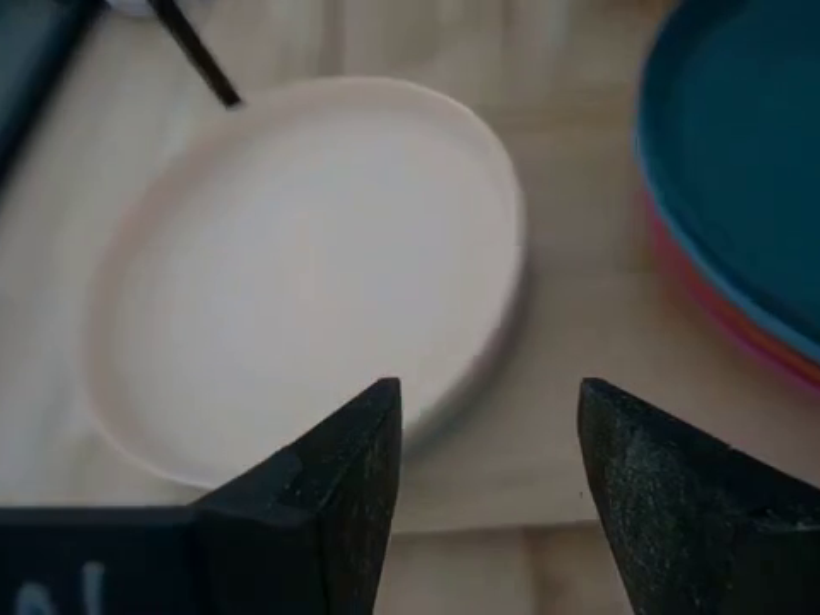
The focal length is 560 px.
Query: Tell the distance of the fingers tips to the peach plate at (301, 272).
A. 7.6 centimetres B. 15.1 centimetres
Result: B
